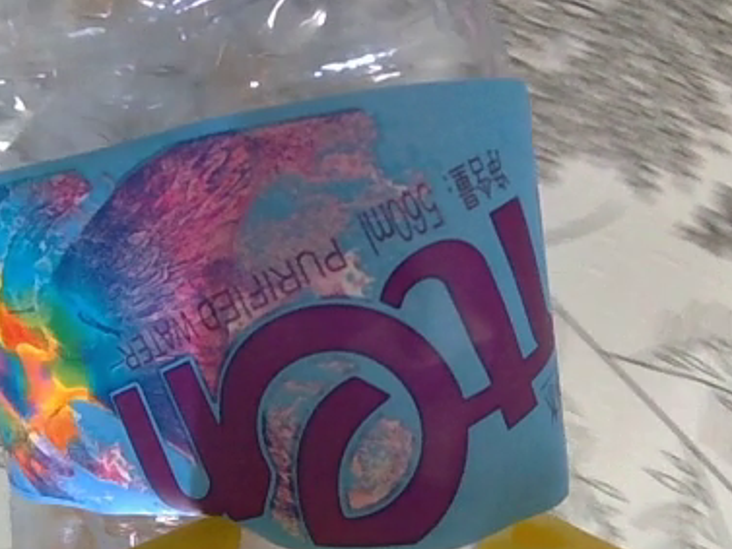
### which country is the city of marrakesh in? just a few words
it's in morocco

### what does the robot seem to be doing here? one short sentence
it seems to be picking up a plastic water bottle.

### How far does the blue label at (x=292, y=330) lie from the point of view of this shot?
3.2 inches

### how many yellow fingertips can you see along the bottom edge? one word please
two

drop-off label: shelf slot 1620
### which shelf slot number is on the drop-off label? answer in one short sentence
the drop-off label says shelf slot 1620.

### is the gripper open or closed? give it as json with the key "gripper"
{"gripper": "open"}

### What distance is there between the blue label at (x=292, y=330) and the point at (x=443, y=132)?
1.1 inches

